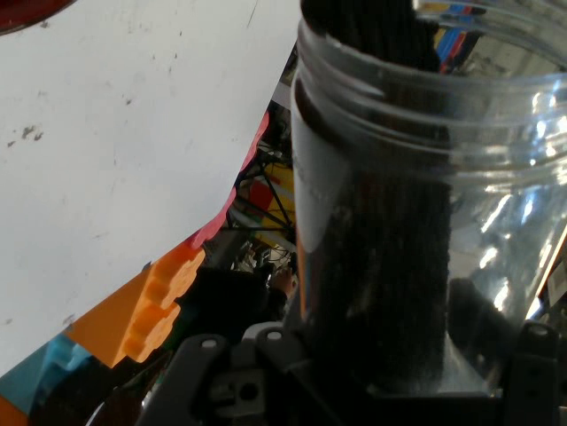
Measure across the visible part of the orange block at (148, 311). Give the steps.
Physical size ≈ 23.4 cm
Edges: (93, 353), (195, 277)
Apparent size = √((195 − 93)² + (353 − 277)²) = 127 px
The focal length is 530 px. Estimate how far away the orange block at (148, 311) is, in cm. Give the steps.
Depth = focal length × physical size ÷ apparent size = 530 × 23.4 ÷ 127 = 97.7 cm
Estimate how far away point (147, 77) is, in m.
0.38
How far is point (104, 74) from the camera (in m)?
0.33
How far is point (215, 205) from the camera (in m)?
0.71
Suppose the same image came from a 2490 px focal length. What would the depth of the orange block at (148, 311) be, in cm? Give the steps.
Depth = focal length × physical size ÷ apparent size = 2490 × 23.4 ÷ 127 = 458.8 cm
